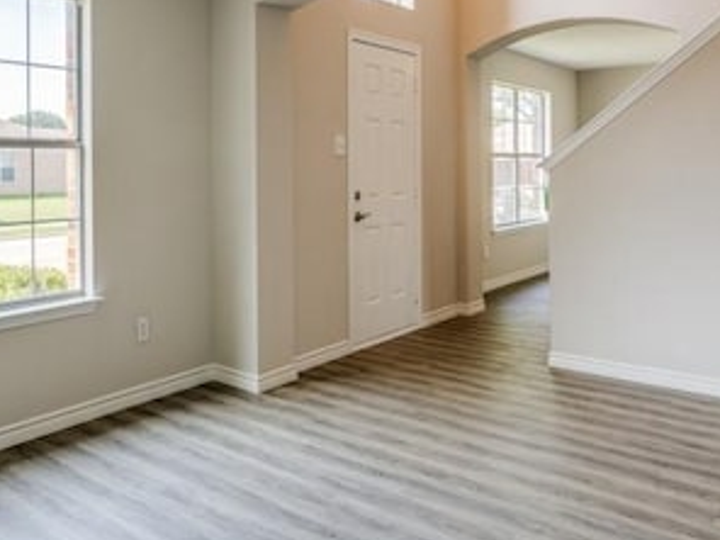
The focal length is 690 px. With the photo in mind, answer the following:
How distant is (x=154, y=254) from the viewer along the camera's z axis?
154 inches

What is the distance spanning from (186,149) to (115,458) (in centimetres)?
177

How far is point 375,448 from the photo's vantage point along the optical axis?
11.1 ft

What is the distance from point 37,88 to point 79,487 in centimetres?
189

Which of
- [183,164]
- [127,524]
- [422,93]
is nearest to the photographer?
[127,524]

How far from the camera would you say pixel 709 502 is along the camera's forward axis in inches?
118

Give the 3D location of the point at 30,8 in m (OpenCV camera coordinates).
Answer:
(-1.67, -1.31, 3.18)

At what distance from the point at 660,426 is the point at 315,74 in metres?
2.78

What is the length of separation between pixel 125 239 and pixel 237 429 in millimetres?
1171

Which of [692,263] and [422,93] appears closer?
[692,263]

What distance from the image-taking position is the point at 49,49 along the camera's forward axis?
3.28 m

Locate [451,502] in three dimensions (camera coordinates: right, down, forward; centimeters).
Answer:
(33, 88, 292)

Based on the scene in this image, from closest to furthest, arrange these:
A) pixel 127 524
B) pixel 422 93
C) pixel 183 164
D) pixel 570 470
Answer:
1. pixel 127 524
2. pixel 570 470
3. pixel 183 164
4. pixel 422 93

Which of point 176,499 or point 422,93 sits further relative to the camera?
point 422,93

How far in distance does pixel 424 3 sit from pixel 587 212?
2173 millimetres

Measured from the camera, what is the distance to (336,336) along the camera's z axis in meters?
4.88

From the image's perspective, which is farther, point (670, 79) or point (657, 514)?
point (670, 79)

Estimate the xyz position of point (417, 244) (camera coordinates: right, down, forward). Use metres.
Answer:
(0.42, -0.23, 5.63)

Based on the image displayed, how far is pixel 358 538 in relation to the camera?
8.60 feet

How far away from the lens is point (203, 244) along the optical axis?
13.8ft

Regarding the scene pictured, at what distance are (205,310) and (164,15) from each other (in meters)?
1.79

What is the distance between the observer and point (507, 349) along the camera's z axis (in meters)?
5.21

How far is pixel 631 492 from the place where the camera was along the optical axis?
120 inches
